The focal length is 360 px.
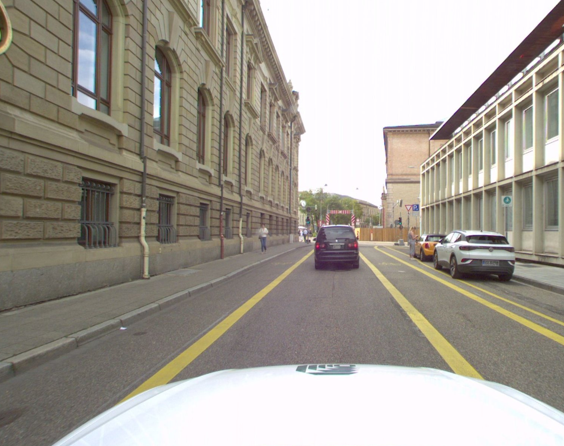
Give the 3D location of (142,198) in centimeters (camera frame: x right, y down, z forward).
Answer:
(-393, -69, 1101)

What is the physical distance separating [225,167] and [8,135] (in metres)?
13.9

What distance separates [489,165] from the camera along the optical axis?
20.7 m

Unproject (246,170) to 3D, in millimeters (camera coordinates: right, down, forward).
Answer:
(-2253, -3453, 24996)

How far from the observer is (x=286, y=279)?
1156 centimetres

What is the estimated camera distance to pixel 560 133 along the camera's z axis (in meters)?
13.2

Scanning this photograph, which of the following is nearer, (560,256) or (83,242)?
(83,242)

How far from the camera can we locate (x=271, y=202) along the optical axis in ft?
105

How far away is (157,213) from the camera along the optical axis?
1263 cm

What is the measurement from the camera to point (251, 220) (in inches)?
975

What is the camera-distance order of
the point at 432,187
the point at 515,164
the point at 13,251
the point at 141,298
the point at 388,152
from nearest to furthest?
the point at 13,251, the point at 141,298, the point at 515,164, the point at 432,187, the point at 388,152

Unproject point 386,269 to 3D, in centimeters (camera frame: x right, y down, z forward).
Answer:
(415, 180, 1384)

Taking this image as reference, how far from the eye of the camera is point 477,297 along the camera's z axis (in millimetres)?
8199

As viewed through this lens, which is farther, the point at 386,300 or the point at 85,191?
the point at 85,191

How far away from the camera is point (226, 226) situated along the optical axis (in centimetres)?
1988

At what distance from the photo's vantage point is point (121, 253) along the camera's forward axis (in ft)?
32.5

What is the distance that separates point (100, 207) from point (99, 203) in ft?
0.37

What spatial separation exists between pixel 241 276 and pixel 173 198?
3.65 metres

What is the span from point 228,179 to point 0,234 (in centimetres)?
1310

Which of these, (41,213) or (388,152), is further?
(388,152)

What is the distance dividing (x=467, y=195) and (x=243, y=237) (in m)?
15.4

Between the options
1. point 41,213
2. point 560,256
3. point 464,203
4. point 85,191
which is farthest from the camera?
point 464,203

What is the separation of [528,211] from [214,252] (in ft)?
49.8
